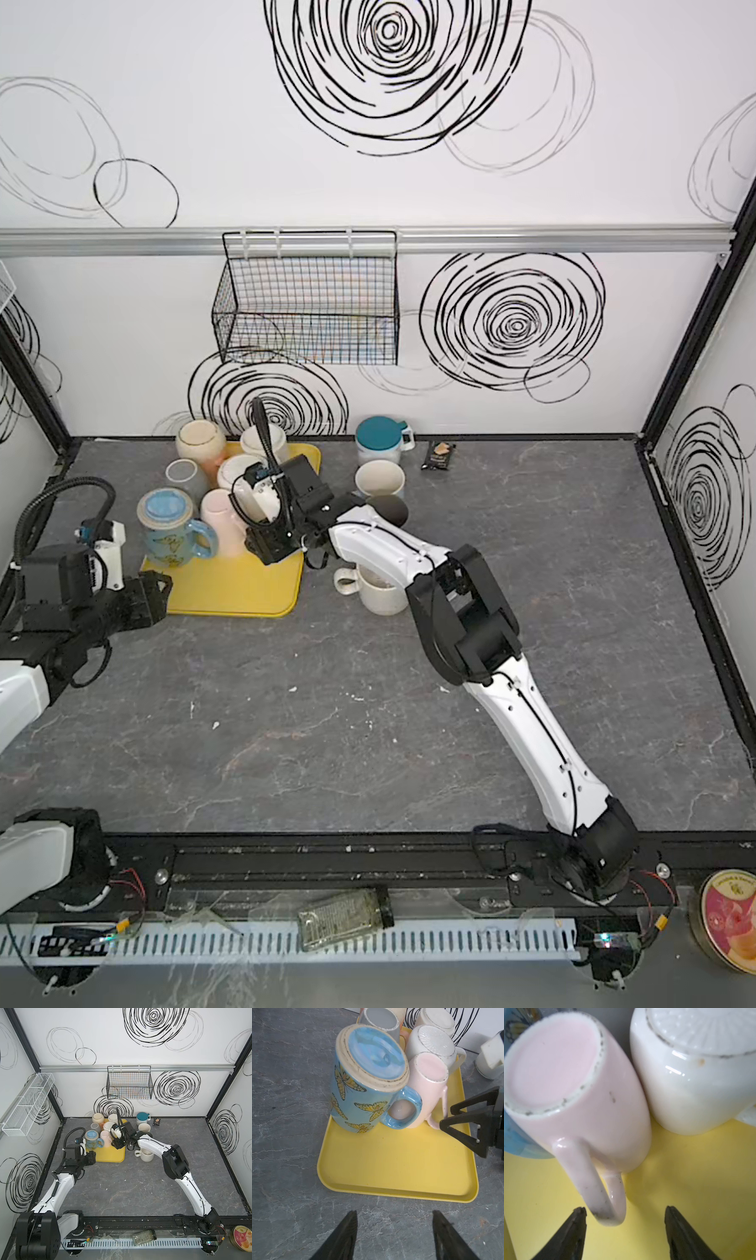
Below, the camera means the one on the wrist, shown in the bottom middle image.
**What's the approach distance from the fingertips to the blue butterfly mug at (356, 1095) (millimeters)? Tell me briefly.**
89 mm from the fingertips.

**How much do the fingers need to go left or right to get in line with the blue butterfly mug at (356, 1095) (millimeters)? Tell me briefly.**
Estimate: 39 mm left.

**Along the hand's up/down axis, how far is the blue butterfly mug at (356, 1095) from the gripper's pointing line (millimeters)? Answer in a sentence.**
I'd say 57 mm up.

